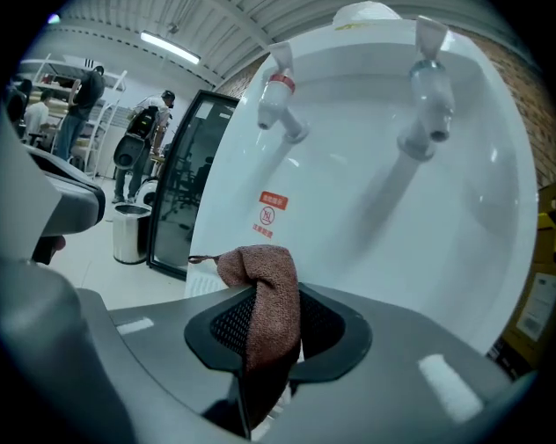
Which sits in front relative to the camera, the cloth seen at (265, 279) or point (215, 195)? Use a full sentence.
Between the cloth seen at (265, 279) and point (215, 195), the lens is nearest to the cloth seen at (265, 279).

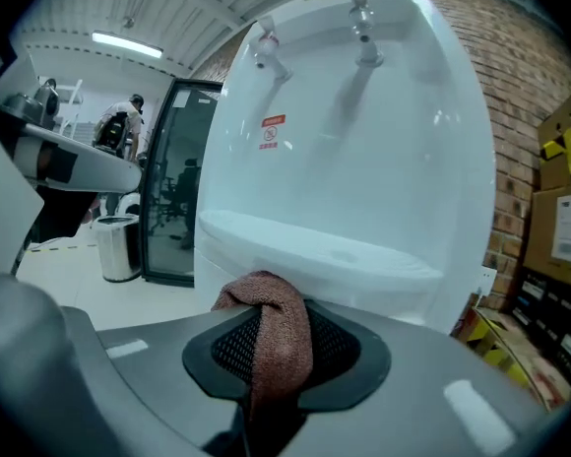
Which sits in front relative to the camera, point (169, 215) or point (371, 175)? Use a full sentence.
Between point (169, 215) and point (371, 175), the lens is nearest to point (371, 175).

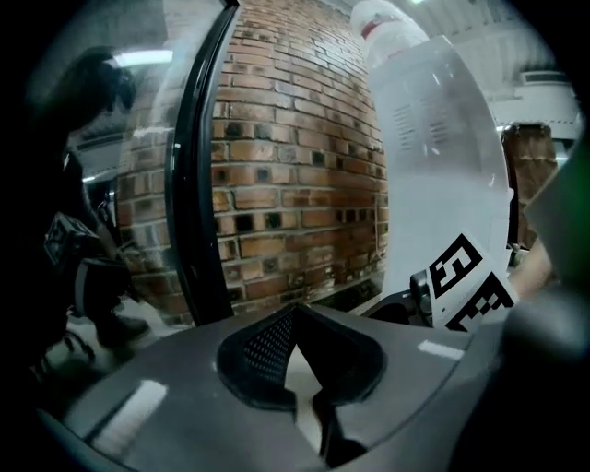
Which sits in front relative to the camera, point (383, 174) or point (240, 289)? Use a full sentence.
Between point (383, 174) and point (240, 289), the lens is nearest to point (240, 289).

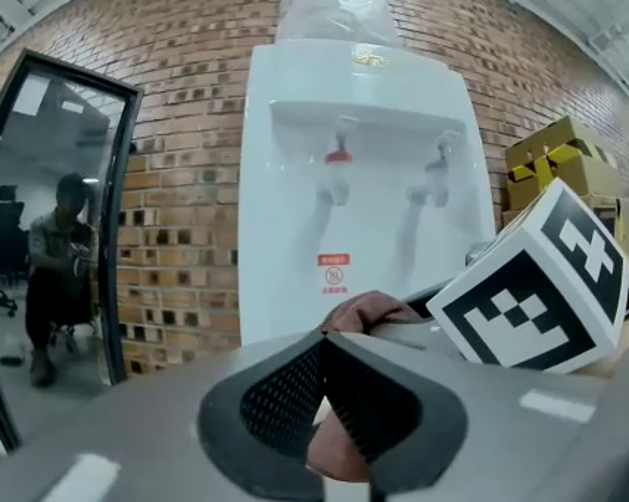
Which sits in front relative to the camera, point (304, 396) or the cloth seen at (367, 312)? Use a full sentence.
Between point (304, 396) and the cloth seen at (367, 312), the lens is nearest to point (304, 396).

